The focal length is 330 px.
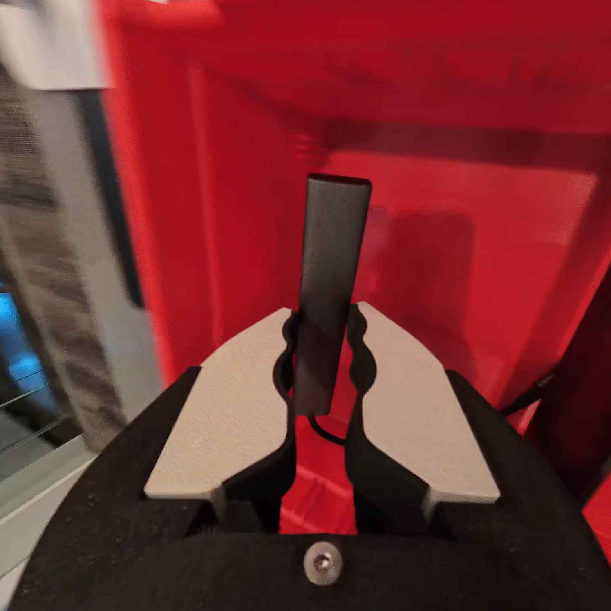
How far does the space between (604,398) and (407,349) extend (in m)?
0.06

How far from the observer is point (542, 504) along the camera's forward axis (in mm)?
55

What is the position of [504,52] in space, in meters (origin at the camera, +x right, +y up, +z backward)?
(0.047, 0.058, -0.079)

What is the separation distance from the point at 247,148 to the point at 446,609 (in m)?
0.14

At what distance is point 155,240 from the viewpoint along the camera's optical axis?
0.368ft

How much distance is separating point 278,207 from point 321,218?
48 mm

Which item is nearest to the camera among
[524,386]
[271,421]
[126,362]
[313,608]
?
[313,608]

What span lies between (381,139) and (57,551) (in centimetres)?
17.5

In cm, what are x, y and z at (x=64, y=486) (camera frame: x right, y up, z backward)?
(-178.1, -136.9, -248.0)

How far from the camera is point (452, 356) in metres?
0.17

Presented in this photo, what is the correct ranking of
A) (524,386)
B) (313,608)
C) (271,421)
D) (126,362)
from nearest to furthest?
(313,608)
(271,421)
(524,386)
(126,362)

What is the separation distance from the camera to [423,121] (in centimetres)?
14.5

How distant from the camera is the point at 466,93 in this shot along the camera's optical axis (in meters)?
0.11

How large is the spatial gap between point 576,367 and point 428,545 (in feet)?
0.39

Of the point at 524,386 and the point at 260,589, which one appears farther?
the point at 524,386

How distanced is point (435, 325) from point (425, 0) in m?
0.14

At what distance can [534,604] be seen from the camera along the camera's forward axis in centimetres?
4.0

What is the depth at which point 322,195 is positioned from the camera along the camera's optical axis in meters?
0.11

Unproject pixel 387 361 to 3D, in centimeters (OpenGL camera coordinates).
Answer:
(2.5, -1.7, -9.4)

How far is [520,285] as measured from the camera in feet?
0.48

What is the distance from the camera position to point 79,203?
306 millimetres
